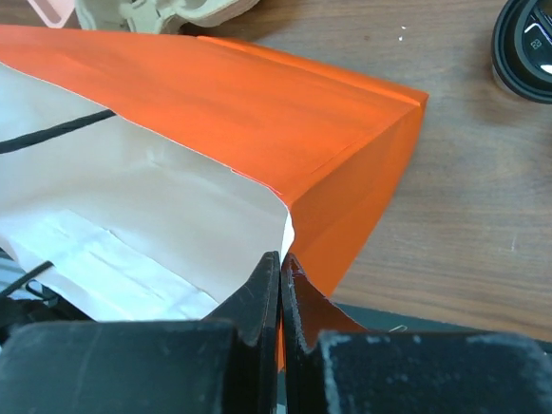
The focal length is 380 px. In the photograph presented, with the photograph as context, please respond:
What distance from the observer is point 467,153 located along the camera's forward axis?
356 mm

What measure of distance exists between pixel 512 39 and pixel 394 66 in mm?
134

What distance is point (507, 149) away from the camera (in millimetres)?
344

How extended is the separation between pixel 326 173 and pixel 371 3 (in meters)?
0.294

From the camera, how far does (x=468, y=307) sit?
37.7cm

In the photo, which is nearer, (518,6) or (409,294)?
(518,6)

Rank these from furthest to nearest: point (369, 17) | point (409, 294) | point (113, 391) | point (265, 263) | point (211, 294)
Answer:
point (409, 294) > point (369, 17) > point (211, 294) > point (265, 263) > point (113, 391)

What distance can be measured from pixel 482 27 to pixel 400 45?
0.072 metres

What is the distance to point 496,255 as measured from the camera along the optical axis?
1.183 feet

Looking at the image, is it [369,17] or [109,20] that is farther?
[109,20]

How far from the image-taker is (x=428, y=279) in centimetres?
38.6

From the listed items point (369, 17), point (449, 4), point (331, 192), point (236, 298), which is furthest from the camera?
point (369, 17)

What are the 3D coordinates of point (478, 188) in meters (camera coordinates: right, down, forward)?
(0.197, -0.018, 0.357)

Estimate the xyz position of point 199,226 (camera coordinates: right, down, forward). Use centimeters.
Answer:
(-5.5, 1.4, 27.0)

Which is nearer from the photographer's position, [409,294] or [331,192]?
[331,192]

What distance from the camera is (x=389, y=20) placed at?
36.3cm

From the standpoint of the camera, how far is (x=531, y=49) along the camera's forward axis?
9.43 inches

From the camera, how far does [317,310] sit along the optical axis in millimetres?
88

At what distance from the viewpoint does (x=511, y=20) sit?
0.805 feet

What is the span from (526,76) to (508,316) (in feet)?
0.787

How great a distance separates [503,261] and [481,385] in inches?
15.40

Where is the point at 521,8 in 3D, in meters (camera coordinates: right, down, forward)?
(0.158, -0.129, 0.238)

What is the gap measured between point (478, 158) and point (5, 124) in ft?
1.249
